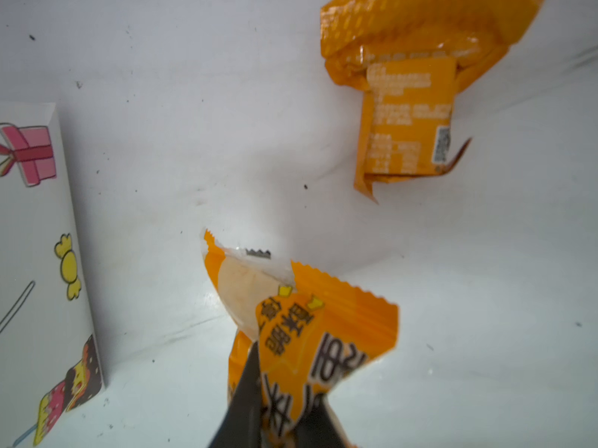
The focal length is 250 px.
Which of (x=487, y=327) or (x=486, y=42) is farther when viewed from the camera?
(x=487, y=327)

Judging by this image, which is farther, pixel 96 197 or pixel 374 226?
pixel 96 197

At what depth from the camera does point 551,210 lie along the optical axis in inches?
4.53

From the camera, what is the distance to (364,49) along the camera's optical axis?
100 millimetres

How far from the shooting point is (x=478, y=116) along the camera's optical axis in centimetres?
11.2

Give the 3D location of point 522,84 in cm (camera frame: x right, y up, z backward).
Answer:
(8.8, 5.2, -10.8)

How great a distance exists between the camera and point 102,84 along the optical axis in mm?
140

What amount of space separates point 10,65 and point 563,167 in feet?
1.05

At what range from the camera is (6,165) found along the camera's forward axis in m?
0.11

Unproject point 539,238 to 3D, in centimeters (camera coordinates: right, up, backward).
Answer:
(10.1, -0.5, -11.8)

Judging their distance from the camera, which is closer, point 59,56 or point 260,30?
point 260,30

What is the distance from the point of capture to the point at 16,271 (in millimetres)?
114

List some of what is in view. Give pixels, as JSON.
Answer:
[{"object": "orange packet", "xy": [316, 333]}]

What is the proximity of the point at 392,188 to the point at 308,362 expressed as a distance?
0.288 ft

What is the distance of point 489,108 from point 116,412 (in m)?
0.31

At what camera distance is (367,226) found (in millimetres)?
130

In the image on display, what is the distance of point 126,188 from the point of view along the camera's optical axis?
0.500 ft

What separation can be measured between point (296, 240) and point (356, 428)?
11.2 cm
